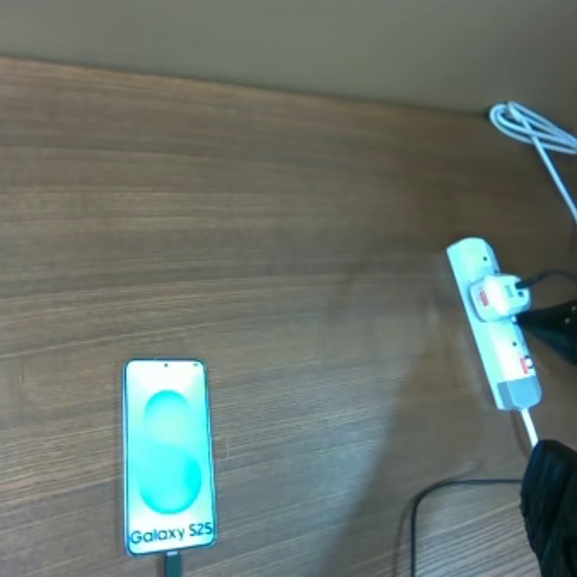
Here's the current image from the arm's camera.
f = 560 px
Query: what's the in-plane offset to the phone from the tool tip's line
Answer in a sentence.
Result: To point right at the phone, I need to shift 72 mm to the left and 270 mm down.
